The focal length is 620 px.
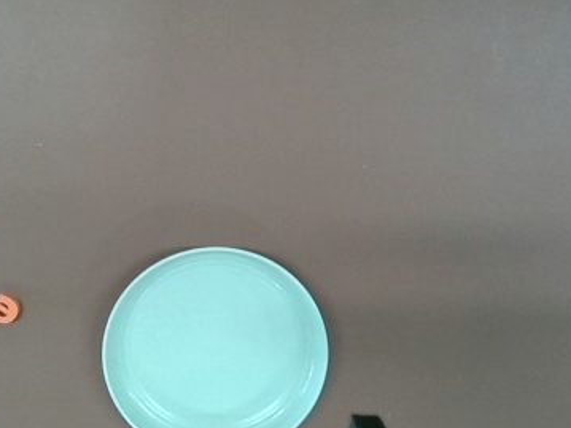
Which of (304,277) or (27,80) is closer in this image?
(27,80)

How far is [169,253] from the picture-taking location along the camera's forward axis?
544 mm

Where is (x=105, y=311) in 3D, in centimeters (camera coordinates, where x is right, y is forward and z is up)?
(-16.3, 54.7, -8.8)

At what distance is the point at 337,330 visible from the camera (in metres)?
0.573

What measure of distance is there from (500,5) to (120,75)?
12.93 inches

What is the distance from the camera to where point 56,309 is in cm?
54.2

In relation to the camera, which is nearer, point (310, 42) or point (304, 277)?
point (310, 42)

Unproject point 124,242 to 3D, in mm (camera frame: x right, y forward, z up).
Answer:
(-143, 538, -26)

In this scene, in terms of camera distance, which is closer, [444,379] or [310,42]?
[310,42]

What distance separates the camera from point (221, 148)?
53.4 centimetres

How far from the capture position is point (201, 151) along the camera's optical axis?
1.746 ft

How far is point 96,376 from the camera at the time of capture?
1.827 feet

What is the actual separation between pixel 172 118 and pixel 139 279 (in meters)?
0.142

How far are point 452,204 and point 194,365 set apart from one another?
10.73 inches

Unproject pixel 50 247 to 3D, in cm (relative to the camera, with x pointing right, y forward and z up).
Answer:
(-21.0, 53.2, -3.0)

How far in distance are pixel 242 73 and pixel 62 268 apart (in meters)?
0.235

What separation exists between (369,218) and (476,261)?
106 millimetres

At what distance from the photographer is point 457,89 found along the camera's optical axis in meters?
0.548

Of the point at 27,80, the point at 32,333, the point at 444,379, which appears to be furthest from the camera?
the point at 444,379

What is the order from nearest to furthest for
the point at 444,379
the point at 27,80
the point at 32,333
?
the point at 27,80
the point at 32,333
the point at 444,379

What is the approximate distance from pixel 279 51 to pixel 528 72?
0.216m

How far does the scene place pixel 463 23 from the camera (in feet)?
1.769

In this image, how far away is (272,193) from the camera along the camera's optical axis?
0.545 metres
